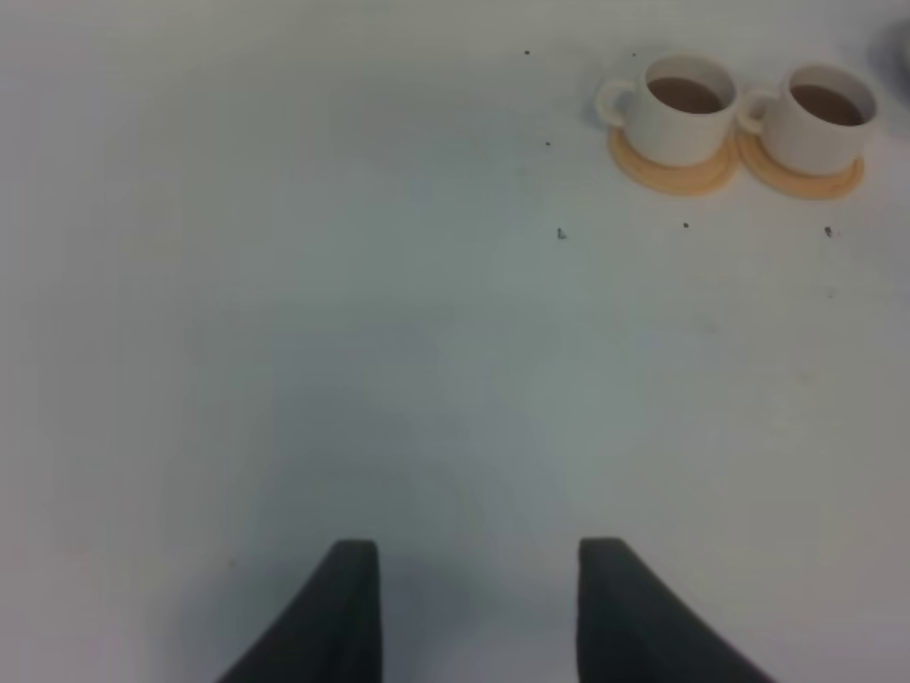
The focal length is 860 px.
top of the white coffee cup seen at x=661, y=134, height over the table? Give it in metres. ~0.045 metres
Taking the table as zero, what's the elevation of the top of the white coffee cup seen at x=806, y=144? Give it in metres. ~0.049 metres
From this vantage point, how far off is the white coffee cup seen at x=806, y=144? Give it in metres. ~0.453 metres
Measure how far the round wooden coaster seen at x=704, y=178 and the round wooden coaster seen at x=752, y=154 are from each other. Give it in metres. ~0.034 metres
